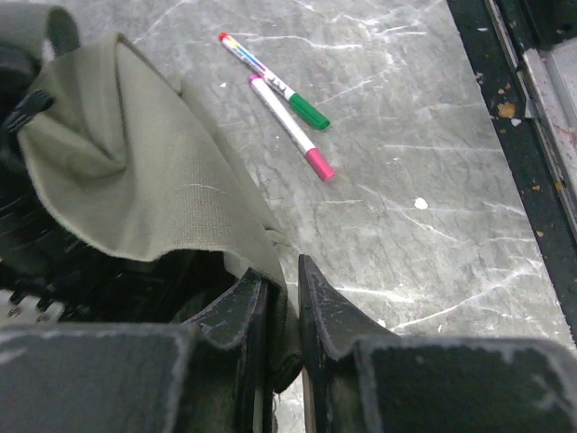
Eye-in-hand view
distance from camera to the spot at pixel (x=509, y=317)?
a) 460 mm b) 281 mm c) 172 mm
b)
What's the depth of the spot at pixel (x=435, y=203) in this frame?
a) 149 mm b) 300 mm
b)
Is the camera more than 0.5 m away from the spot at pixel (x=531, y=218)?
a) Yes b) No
b)
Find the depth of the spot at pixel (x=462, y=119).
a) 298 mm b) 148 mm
a)
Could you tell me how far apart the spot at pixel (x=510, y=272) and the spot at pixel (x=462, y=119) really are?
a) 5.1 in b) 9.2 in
a)
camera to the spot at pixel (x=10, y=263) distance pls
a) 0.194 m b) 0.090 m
a)
